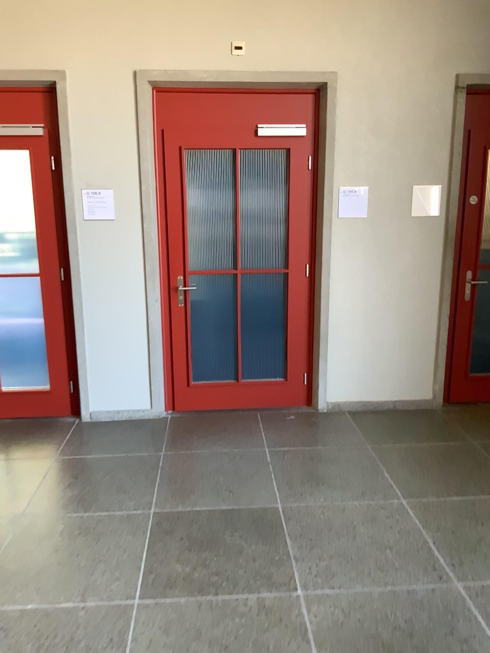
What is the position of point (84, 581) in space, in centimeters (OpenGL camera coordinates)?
(-70, -114, -237)

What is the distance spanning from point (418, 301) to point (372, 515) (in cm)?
187

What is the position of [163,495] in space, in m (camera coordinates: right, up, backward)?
(-0.45, -0.99, -3.06)

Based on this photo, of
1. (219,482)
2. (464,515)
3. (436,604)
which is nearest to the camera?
(436,604)

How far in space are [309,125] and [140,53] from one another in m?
1.24

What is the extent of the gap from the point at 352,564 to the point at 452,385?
2276 millimetres

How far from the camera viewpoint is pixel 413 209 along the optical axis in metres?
4.00

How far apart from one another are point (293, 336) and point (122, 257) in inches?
55.4

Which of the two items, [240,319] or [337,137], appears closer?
[337,137]

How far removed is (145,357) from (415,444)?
203 cm

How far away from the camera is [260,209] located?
4008 mm

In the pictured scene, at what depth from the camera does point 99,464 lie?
11.2 ft

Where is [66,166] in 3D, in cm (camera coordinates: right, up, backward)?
(-124, 107, -380)

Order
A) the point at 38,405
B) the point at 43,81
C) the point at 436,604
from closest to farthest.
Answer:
1. the point at 436,604
2. the point at 43,81
3. the point at 38,405

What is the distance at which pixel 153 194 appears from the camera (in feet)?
12.7

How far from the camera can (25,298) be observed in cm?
403

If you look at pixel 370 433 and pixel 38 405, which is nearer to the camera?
pixel 370 433

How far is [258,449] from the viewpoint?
364 centimetres

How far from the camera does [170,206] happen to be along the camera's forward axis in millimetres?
3928

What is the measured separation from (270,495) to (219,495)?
287 millimetres

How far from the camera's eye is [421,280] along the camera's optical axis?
413 centimetres

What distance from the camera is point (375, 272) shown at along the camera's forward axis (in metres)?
4.09
